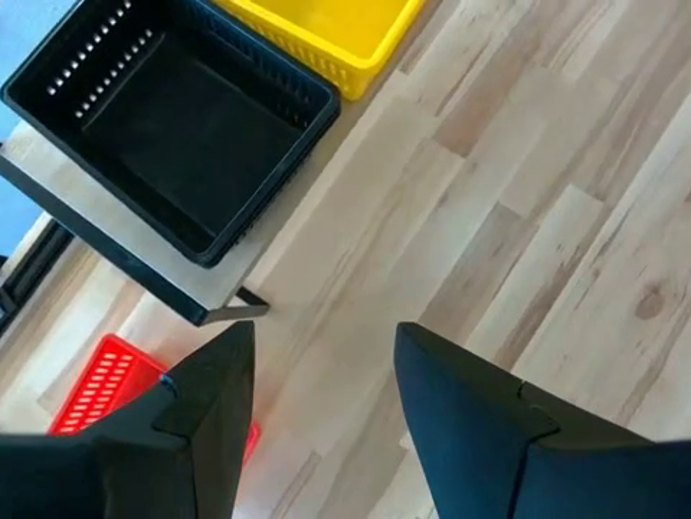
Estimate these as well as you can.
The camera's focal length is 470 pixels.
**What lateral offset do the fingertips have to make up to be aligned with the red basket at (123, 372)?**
16.6 centimeters to the left

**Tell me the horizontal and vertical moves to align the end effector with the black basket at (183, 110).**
7.9 centimeters to the left, 4.6 centimeters up

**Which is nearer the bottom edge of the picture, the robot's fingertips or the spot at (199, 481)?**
The spot at (199, 481)

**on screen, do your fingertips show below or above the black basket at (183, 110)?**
Below

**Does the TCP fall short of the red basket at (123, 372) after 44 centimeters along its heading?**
No

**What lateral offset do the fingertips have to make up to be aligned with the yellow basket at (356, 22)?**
3.2 centimeters to the right

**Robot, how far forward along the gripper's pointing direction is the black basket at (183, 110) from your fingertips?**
21.2 centimeters

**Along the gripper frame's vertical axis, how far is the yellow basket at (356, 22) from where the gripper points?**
10.0 centimeters up

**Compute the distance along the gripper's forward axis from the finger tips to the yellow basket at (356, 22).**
24.5 centimeters

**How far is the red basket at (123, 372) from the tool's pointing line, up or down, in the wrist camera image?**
18.4 centimeters down

